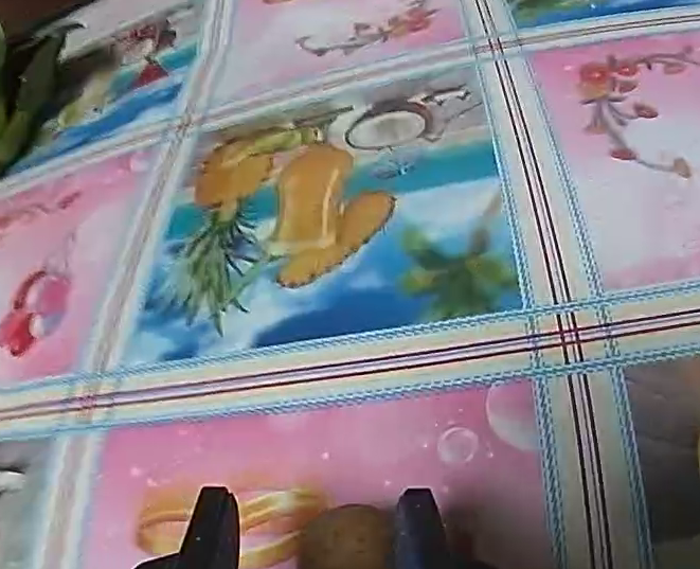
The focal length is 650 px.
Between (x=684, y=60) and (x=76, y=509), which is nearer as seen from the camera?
(x=76, y=509)

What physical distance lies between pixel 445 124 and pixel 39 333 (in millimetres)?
164

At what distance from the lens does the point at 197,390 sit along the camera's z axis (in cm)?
17.8

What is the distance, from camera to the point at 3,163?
1.045 ft

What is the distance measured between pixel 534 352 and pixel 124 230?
162 millimetres

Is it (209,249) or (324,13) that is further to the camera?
(324,13)

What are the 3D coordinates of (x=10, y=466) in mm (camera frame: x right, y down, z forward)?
(-108, 57, 181)

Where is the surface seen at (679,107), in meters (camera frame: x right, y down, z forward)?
(0.111, -0.061, 0.194)

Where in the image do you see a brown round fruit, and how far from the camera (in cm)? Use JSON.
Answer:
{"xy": [347, 556], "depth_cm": 11.7}

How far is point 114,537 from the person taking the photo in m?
0.154

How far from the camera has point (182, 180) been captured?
0.822 ft

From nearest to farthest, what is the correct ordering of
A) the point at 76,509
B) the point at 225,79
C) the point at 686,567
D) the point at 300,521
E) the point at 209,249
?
the point at 686,567 < the point at 300,521 < the point at 76,509 < the point at 209,249 < the point at 225,79

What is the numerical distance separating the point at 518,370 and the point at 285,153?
0.130 metres

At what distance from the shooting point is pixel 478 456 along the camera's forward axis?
0.141 meters

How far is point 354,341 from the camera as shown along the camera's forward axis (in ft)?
0.568

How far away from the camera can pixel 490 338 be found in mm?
161

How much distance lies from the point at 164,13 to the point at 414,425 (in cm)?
32.2

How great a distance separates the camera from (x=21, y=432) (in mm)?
189
